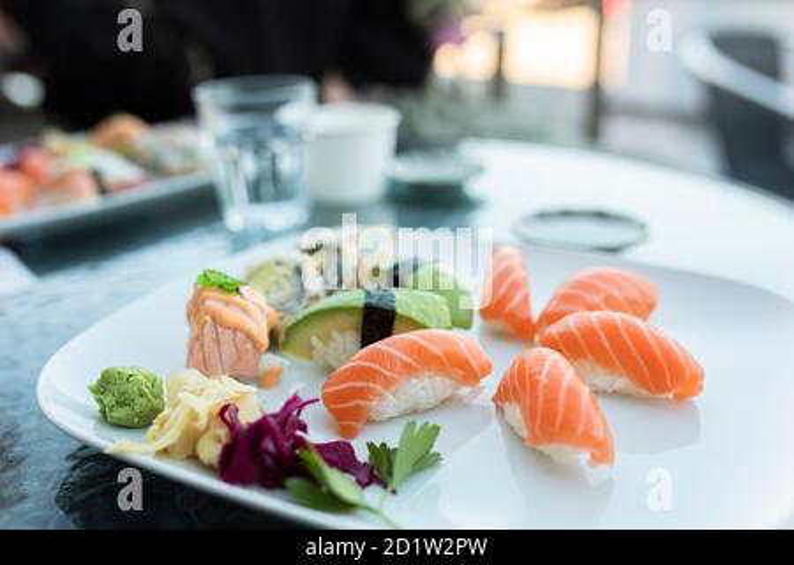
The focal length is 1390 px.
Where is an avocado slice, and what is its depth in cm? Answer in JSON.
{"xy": [353, 315], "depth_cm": 54.5}
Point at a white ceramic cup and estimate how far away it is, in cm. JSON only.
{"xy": [350, 152], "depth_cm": 79.2}
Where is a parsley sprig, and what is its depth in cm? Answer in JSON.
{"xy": [383, 465], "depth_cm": 47.0}
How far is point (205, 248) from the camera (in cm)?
73.9
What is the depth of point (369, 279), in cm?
59.5
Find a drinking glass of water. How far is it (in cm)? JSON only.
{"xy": [258, 149], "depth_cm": 77.0}
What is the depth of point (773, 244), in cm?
72.0
